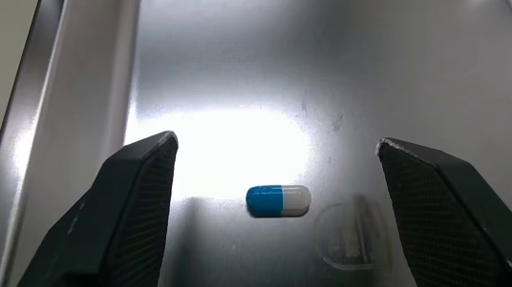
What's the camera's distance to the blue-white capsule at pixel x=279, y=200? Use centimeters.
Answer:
The camera is 11.5 cm from the blue-white capsule at pixel x=279, y=200.
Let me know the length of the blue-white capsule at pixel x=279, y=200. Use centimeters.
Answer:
Maybe 2.0 cm.
